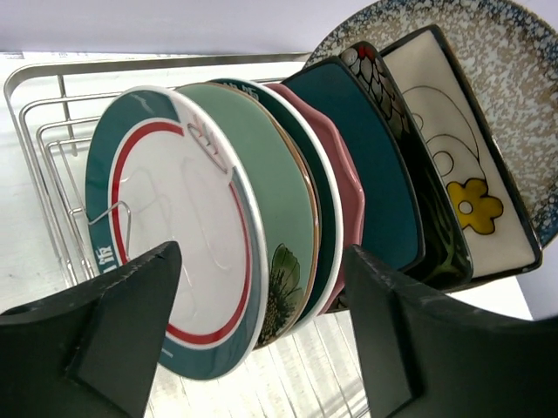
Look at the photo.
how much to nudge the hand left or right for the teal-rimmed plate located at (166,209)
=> Left 65 mm
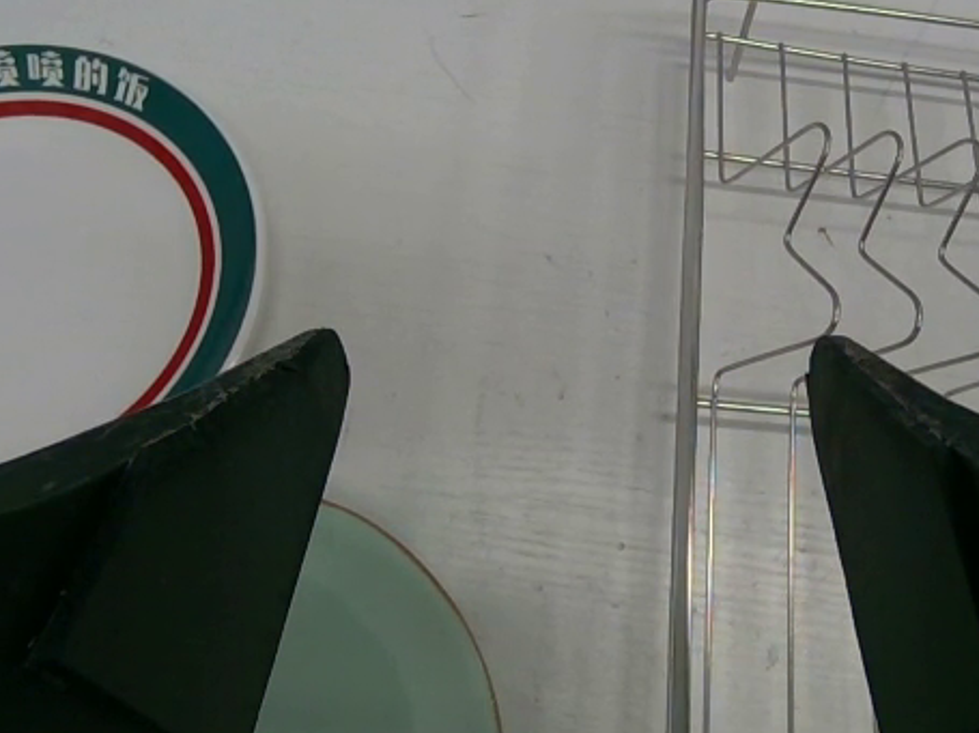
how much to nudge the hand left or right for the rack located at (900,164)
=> Right 146 mm
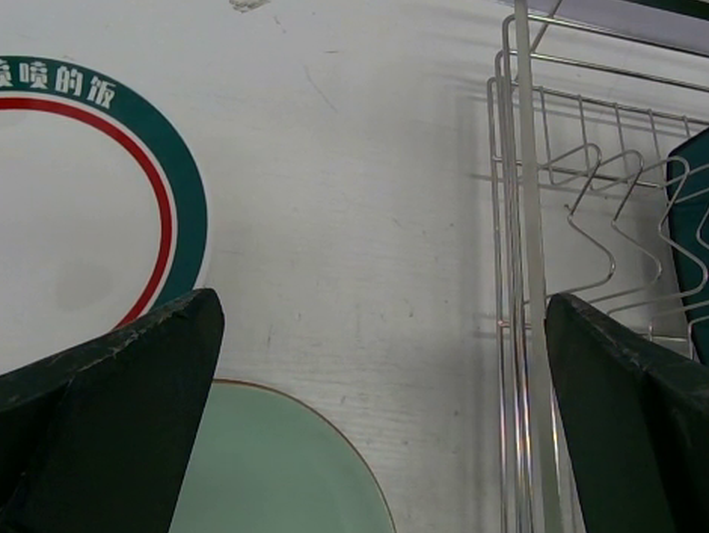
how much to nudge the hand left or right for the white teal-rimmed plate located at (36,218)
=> Left 190 mm
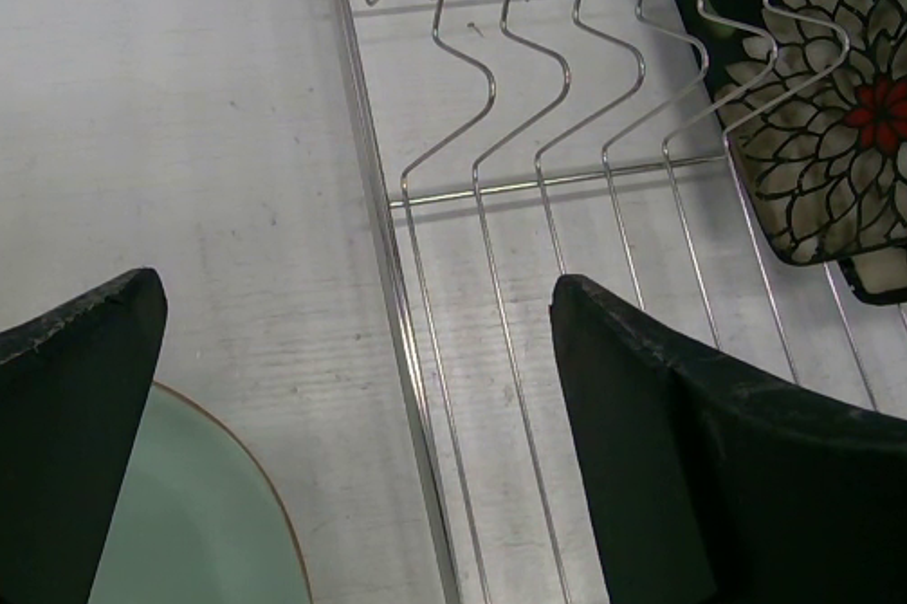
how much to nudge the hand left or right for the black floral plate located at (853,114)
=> Right 192 mm
